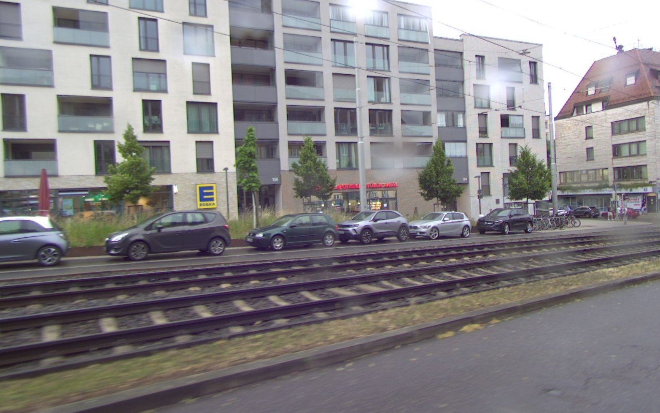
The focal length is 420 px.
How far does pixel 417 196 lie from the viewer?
129ft

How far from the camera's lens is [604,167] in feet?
203

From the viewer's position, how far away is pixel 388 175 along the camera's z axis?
38058mm

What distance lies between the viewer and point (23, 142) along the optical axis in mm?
27957

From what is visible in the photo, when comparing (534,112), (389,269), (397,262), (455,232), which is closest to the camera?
(389,269)

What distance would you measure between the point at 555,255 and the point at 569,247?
1.57 m

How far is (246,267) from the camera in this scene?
10476 millimetres

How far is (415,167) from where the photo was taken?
31.8 metres

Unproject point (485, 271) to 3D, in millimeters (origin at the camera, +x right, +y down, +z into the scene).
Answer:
(3724, 1491, 10116)

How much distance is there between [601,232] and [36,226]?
2500cm

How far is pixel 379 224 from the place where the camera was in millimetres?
20028

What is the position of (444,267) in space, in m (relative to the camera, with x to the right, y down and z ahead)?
(2.78, 1.42, 10.23)

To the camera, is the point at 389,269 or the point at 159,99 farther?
the point at 159,99

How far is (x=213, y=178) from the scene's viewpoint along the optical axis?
31.3 meters

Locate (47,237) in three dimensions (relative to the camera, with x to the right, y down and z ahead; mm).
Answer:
(-8425, 876, 12110)

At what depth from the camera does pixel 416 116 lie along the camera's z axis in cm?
4189

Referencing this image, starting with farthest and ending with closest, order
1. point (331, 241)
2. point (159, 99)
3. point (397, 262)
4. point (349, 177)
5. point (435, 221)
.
point (349, 177) → point (159, 99) → point (435, 221) → point (331, 241) → point (397, 262)

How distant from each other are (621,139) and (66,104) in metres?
67.7

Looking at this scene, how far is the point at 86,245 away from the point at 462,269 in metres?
12.9

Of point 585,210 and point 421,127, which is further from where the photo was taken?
point 585,210

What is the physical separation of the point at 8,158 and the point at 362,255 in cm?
2590

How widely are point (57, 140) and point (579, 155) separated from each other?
68253 millimetres

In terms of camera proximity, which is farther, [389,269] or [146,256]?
[146,256]
